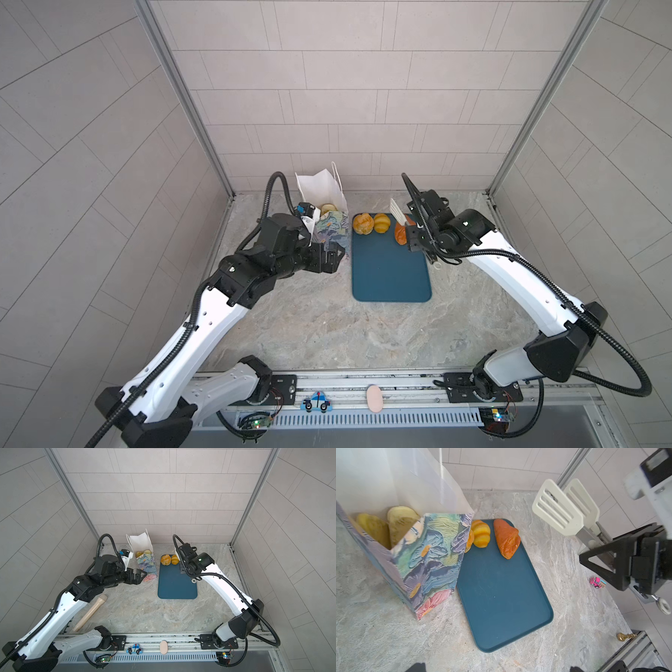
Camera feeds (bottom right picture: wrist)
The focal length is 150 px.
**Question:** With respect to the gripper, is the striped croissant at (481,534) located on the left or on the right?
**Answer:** Left, no doubt.

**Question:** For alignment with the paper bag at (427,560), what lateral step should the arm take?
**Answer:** Looks like 92mm to the left.

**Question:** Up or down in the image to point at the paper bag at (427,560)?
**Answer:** Direction: up.

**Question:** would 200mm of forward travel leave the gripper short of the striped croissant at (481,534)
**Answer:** Yes

